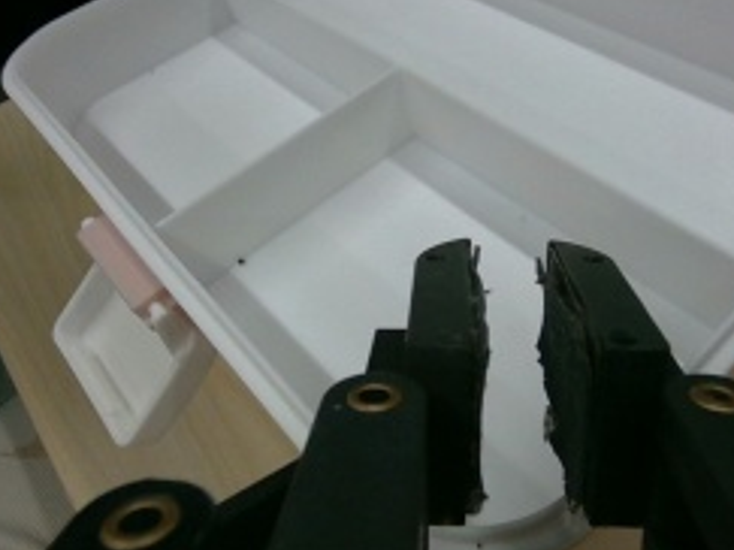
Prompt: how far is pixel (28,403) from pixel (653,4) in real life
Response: ~0.286 meters.

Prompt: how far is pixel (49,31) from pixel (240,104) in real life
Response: ~0.062 meters.

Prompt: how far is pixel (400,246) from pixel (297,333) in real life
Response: ~0.033 meters.

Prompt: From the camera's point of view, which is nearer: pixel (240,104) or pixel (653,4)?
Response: Pixel (653,4).

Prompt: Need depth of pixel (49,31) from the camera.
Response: ~0.216 meters.

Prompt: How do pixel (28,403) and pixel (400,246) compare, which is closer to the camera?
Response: Pixel (400,246).

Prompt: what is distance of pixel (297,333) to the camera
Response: ~0.157 meters.

